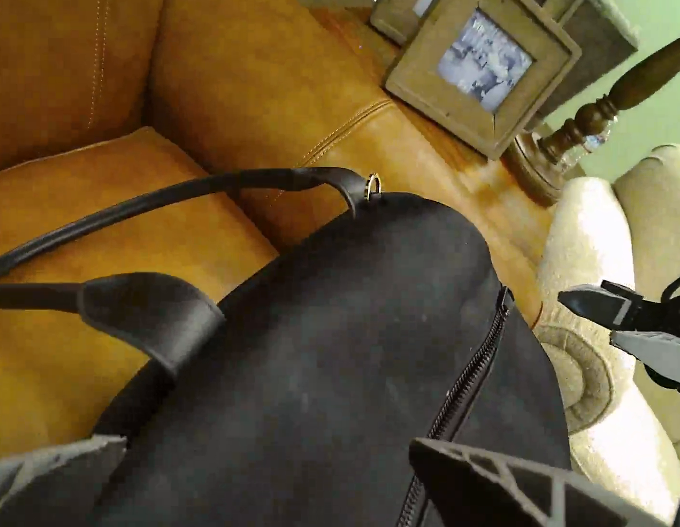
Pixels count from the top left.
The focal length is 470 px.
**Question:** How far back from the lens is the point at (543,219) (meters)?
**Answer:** 0.990 meters.

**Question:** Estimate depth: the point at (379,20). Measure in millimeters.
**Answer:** 938 millimeters.

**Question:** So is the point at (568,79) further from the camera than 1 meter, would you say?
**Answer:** Yep.

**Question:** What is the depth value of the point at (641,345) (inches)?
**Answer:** 12.7 inches.

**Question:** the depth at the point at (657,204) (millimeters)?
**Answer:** 1241 millimeters.

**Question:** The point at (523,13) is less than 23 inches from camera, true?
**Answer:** Nope.

